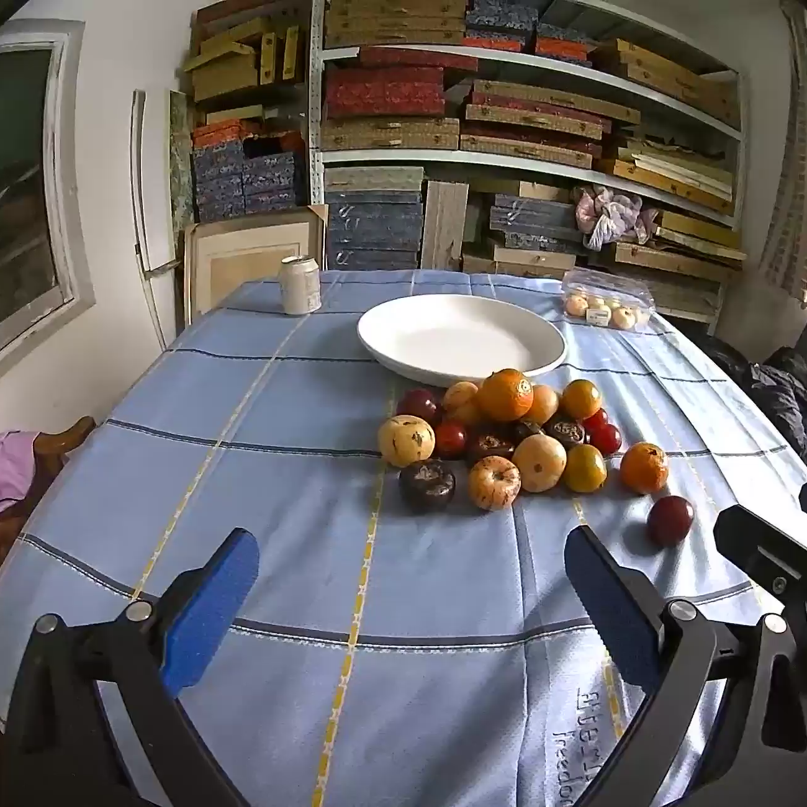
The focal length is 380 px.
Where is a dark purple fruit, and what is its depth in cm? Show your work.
Location: (426, 483)
Opposite edges: (398, 485), (455, 485)
Span in pixels = 455 - 398 = 57 px
Real span ≈ 4.1 cm
Distance from the camera = focal length × real span / span in pixels = 380 × 4.1 / 57 = 27.3 cm
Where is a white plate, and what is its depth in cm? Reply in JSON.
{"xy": [440, 340], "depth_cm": 49.5}
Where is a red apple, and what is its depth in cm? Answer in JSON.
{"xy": [671, 516], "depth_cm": 22.9}
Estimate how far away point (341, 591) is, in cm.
21.8
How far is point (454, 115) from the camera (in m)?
1.116
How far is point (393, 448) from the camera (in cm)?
29.0
